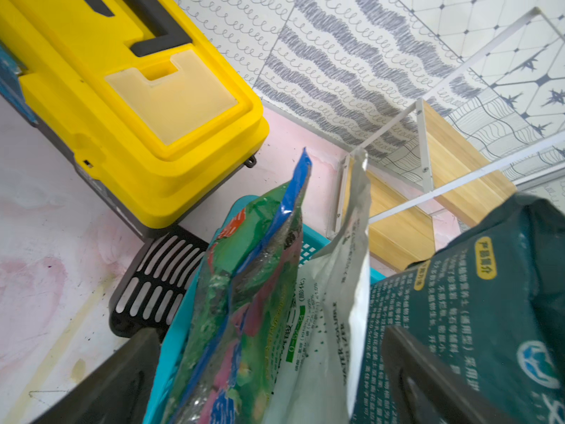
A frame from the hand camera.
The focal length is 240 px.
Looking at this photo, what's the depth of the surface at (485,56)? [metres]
0.452m
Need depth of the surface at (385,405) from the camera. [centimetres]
17.2cm
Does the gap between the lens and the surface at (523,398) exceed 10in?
no
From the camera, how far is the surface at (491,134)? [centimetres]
60.4cm
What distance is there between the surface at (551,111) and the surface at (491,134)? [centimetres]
10.1cm
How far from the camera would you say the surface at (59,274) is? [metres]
0.251m
